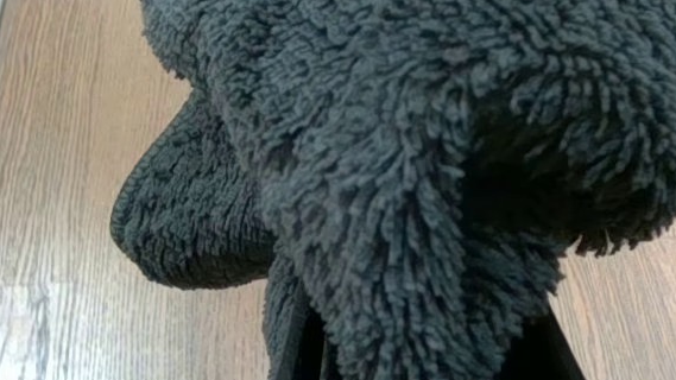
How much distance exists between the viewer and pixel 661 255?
868 millimetres

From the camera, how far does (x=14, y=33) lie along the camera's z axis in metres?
1.028

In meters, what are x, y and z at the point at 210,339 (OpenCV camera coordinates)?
(-0.133, 0.154, 0.796)

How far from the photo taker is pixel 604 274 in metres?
0.849

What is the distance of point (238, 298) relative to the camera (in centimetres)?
81.7

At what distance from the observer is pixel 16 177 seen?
902mm

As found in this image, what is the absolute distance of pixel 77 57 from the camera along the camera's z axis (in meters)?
1.009

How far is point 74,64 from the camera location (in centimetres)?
100.0

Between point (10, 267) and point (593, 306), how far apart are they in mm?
638

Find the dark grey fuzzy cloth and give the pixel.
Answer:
(411, 44)

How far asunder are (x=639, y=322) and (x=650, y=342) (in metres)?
0.024

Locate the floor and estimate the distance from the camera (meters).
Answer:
(79, 365), 0.778 meters

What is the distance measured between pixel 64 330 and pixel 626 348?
0.590m

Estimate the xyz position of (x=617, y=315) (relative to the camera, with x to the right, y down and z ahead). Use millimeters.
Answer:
(301, 134, 822)

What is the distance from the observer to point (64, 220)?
2.862 feet
